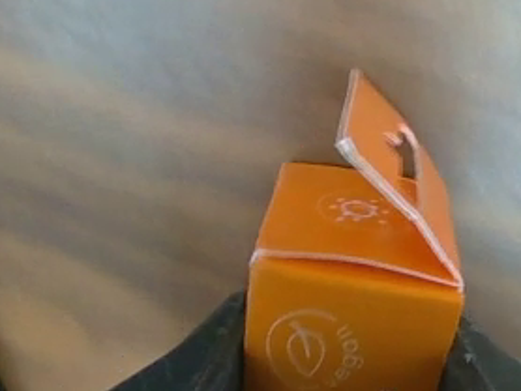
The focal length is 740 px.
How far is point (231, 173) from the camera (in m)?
0.142
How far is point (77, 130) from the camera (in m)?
0.138
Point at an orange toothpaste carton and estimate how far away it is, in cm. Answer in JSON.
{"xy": [357, 277], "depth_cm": 10.4}
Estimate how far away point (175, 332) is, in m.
0.157
